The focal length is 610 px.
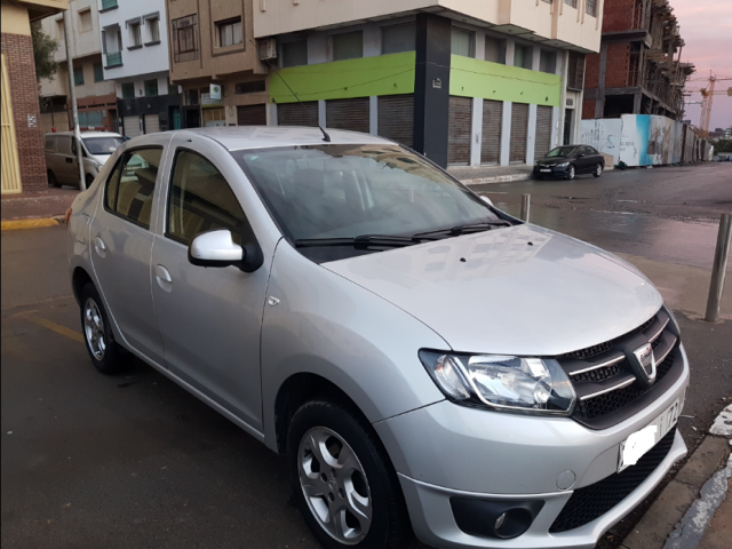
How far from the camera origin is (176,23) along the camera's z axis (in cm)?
3047

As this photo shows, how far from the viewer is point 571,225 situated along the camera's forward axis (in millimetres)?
11914

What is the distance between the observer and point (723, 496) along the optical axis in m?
2.98

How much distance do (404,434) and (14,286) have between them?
1.28 metres

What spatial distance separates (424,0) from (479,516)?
21.6 m

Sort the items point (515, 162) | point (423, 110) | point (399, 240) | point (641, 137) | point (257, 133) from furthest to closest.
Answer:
point (641, 137) → point (515, 162) → point (423, 110) → point (257, 133) → point (399, 240)

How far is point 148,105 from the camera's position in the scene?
34500 millimetres

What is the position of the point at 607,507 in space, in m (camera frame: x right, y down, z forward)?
(0.90, 0.86, 2.25)

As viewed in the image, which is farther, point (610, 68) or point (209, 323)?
point (610, 68)

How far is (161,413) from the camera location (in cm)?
382

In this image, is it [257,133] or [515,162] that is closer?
[257,133]

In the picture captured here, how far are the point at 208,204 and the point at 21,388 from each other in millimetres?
1944

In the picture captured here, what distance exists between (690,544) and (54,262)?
323 inches

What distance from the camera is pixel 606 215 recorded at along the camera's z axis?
1364 centimetres

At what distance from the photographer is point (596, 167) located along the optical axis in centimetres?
2762

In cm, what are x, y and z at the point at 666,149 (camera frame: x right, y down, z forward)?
(2356, -983, 4762)

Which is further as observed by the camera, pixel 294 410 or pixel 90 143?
pixel 90 143

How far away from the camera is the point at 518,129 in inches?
1145

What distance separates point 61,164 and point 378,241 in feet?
60.9

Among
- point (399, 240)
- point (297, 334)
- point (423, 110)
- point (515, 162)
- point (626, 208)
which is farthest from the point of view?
point (515, 162)

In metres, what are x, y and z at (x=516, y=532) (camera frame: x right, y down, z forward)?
(0.51, 0.88, 2.07)

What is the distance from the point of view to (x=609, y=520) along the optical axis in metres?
2.19

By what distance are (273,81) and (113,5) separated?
43.9 feet
